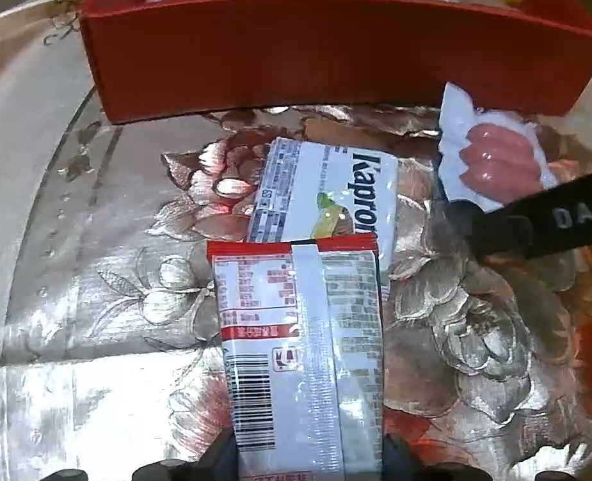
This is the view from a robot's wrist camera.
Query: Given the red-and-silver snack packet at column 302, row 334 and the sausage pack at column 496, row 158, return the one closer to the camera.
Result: The red-and-silver snack packet is the nearer one.
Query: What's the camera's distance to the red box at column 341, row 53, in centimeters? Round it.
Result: It's 22 cm away.
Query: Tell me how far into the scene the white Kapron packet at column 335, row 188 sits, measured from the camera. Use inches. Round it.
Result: The white Kapron packet at column 335, row 188 sits about 8 in away.
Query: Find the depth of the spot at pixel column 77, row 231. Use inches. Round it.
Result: It's 8 in away.
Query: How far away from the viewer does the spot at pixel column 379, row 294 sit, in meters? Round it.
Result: That's 0.16 m.
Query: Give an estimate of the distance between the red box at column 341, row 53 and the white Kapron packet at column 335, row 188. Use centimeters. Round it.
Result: Somewhere around 8 cm.
